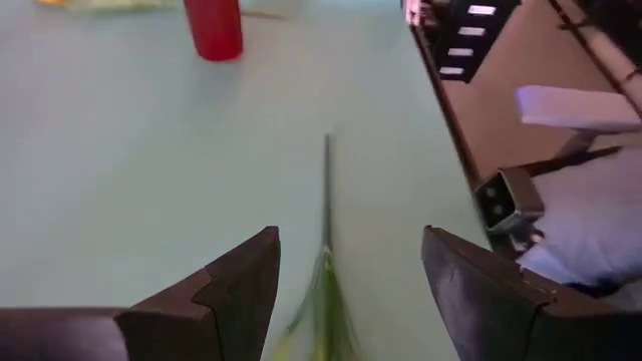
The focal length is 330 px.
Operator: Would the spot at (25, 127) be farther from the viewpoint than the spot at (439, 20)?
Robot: No.
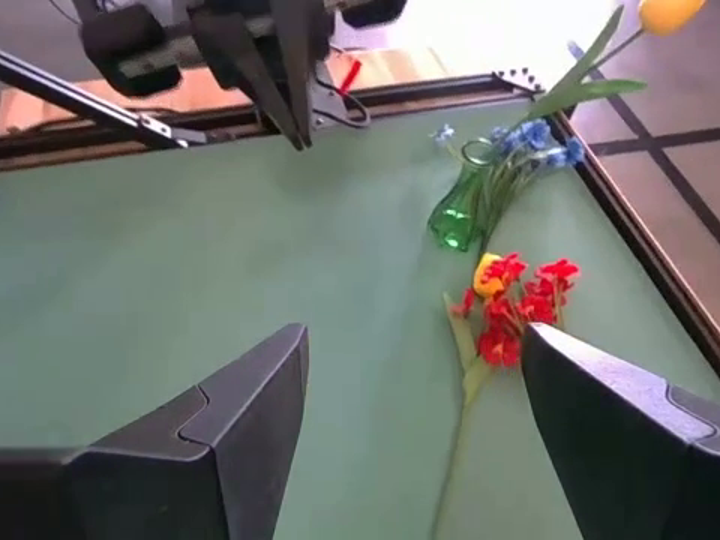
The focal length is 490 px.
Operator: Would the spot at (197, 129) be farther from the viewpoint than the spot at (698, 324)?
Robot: Yes.
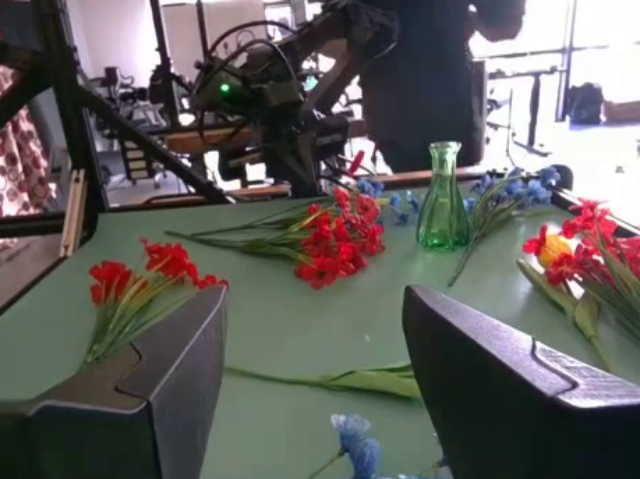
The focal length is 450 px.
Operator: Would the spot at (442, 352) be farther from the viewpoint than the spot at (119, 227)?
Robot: No.
